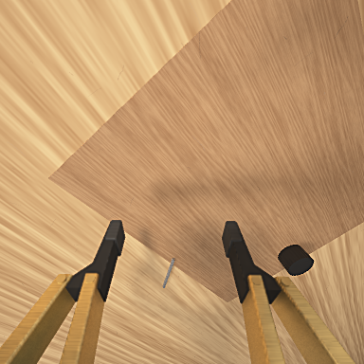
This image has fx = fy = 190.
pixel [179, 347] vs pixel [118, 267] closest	Pixel [118, 267].
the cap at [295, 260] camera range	240 mm.
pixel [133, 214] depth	184 mm.
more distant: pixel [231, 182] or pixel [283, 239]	Pixel [283, 239].
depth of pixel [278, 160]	187 mm.
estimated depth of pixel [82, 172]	154 mm.
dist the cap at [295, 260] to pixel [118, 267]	211 mm.
